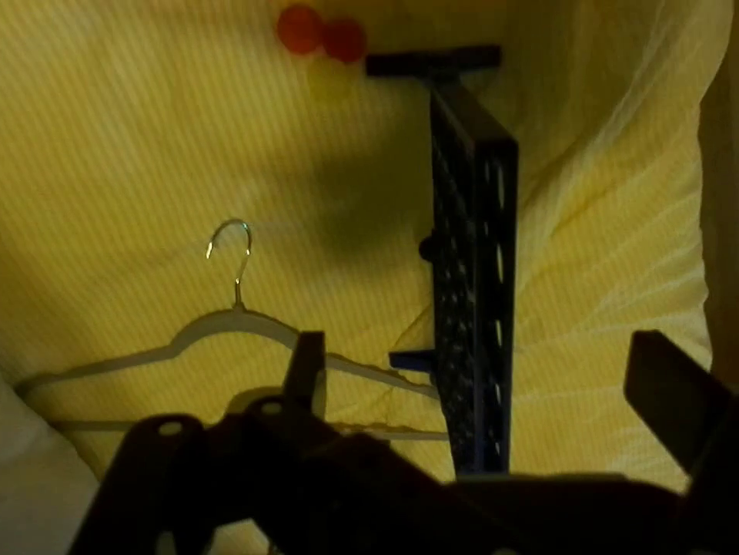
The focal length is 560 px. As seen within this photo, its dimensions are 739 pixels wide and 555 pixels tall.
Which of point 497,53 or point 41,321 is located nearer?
point 497,53

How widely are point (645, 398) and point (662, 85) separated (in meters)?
0.382

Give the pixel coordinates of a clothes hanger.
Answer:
[237,319]

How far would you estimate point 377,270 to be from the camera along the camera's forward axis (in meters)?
0.499

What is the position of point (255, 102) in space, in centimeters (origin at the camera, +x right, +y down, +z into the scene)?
(-8.5, -13.1, 42.5)

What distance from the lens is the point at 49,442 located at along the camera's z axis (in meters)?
0.516

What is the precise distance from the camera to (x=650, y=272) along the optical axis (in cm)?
51.5

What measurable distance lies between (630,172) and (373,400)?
315 mm

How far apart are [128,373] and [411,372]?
26.5 centimetres

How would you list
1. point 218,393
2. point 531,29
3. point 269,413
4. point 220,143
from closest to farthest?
point 269,413 → point 531,29 → point 220,143 → point 218,393

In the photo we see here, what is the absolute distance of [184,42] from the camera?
1.314ft

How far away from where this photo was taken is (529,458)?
2.010 ft

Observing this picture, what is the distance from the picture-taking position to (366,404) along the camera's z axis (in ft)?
1.853

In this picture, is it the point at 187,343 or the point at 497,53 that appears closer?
the point at 497,53

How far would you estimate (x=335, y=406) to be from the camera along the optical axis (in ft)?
1.843

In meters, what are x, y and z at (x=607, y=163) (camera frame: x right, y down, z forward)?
(0.196, -0.094, 0.463)

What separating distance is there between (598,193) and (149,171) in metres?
0.363

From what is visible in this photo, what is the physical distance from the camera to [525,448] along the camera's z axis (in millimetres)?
606
